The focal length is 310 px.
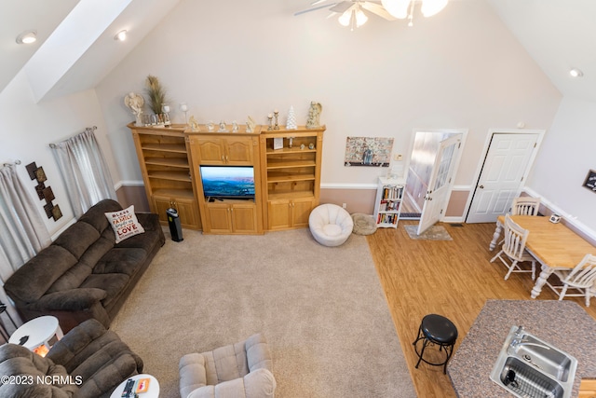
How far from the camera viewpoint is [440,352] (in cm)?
380

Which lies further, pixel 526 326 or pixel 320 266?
pixel 320 266

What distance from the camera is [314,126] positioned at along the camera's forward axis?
209 inches

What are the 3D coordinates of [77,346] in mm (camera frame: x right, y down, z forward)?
(-2305, 1540, 3236)

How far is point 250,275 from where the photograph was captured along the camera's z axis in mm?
4969

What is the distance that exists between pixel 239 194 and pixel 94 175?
2.39m

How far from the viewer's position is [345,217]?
5805mm

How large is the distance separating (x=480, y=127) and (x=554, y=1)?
7.48 ft

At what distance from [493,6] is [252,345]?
5.74 metres

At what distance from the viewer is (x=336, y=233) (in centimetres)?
568

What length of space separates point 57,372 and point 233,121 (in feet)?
13.3

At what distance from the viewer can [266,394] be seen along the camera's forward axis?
2.60 m

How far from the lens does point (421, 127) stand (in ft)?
18.4

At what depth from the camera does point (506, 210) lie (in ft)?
20.8

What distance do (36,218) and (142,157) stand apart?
1.90m

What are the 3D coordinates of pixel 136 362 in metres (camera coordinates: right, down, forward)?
(-1.68, 1.69, 3.21)

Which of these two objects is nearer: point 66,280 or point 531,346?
point 531,346

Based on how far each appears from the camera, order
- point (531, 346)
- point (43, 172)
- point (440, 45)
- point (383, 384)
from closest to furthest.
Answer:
point (531, 346) → point (383, 384) → point (43, 172) → point (440, 45)

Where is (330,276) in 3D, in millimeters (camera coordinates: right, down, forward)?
(516, 1241, 4965)

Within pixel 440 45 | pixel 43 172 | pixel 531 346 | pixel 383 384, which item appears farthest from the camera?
pixel 440 45

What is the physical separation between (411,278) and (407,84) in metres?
3.22

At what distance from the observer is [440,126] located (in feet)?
18.3

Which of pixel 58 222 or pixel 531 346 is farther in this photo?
pixel 58 222
